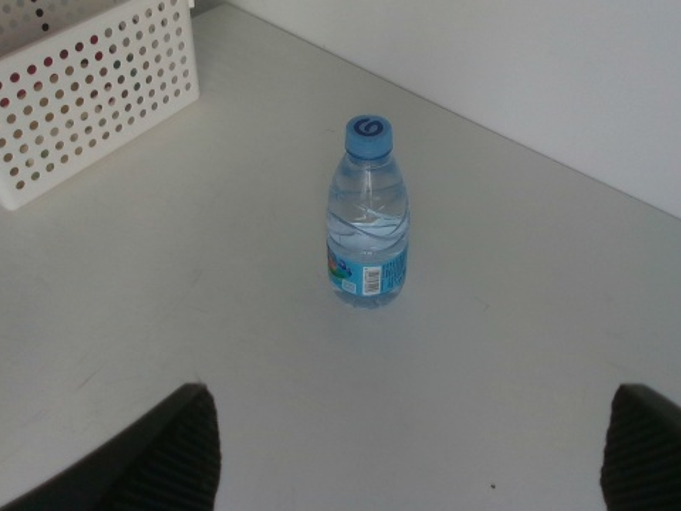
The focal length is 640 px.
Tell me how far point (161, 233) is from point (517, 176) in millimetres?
352

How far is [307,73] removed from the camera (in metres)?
0.776

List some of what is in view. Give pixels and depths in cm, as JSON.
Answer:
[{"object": "bottle", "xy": [369, 224], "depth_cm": 45.2}]

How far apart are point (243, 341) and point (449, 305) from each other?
17.2 centimetres

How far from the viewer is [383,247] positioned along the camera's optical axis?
0.467 m

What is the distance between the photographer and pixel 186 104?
70.9 centimetres

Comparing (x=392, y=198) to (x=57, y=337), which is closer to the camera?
(x=392, y=198)

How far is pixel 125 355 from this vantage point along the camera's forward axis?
508 millimetres

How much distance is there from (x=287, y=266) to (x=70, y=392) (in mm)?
194

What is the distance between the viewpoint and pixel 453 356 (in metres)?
0.502

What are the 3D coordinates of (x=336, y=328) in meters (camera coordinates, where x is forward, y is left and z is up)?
(0.522, 0.003, -0.059)

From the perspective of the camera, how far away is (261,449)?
454 mm

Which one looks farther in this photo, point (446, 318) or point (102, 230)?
point (102, 230)

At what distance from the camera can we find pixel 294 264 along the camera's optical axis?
0.570m

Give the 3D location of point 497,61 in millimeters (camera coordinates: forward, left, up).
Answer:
(633, -156, 193)

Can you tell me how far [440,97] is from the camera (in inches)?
28.11

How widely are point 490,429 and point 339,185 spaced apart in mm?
207
